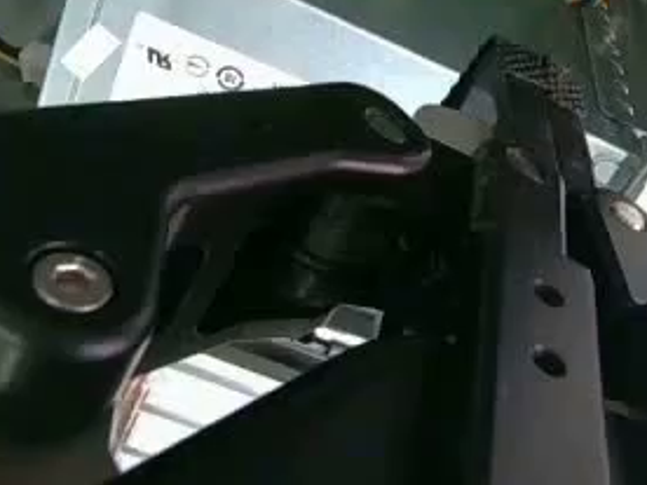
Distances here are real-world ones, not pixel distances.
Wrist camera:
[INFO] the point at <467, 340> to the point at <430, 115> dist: 55 millimetres.
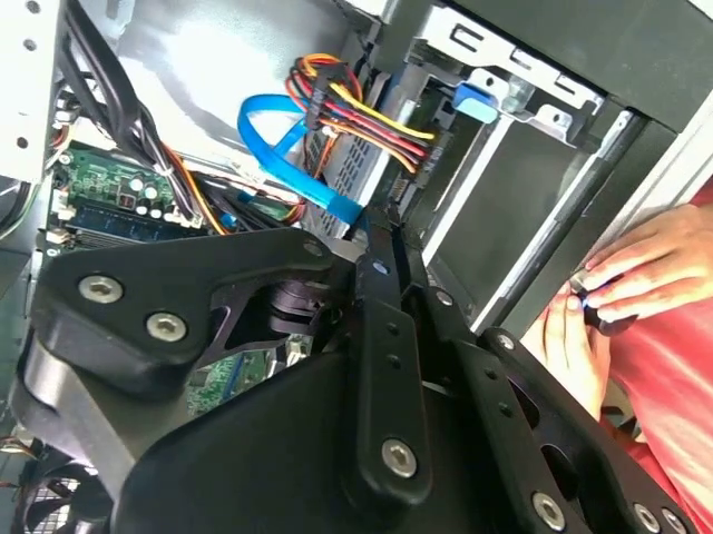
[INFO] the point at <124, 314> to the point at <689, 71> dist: 205 millimetres.
